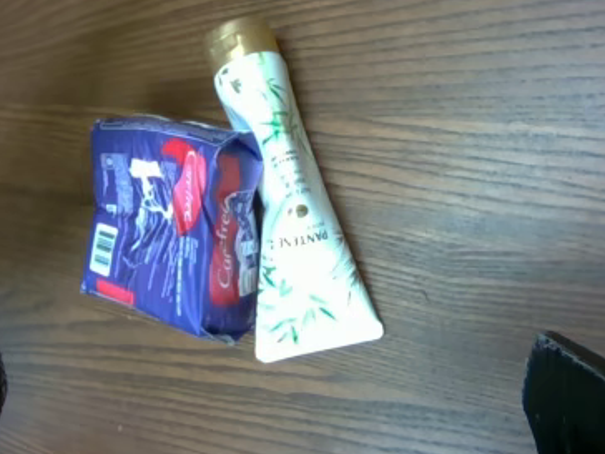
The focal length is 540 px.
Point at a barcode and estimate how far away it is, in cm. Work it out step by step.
Location: (102, 253)
Endpoints: (98, 273), (107, 225)
Size in pixels = √((107 - 98)² + (273 - 225)²) = 49 px
Actual size ≈ 3.3 cm
Distance from the camera = focal length × actual size / size in pixels = 540 × 3.3 / 49 = 36.4 cm
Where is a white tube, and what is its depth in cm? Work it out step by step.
Location: (316, 316)
Endpoints: (249, 18), (321, 350)
Size in pixels = √((321 - 249)² + (350 - 18)²) = 340 px
Actual size ≈ 21.0 cm
Distance from the camera = focal length × actual size / size in pixels = 540 × 21.0 / 340 = 33.4 cm
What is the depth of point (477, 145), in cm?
31.5
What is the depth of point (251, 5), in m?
0.393
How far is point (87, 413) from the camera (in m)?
0.423
